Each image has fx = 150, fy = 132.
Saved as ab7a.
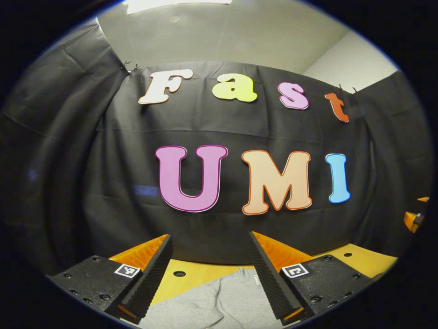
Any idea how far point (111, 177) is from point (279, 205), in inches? 29.7 inches.
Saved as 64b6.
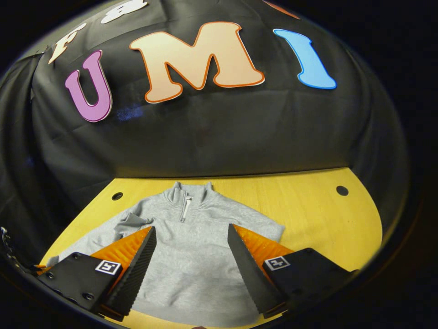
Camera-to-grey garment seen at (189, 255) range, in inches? 9.3 inches.
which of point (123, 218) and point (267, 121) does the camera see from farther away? Point (267, 121).
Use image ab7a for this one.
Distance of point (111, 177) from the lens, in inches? 21.9 inches.
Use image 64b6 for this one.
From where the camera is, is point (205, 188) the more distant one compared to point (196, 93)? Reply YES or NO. YES.
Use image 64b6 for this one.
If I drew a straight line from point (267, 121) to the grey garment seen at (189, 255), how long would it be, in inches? 17.6 inches.
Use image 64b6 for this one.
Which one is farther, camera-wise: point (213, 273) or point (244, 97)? Point (244, 97).
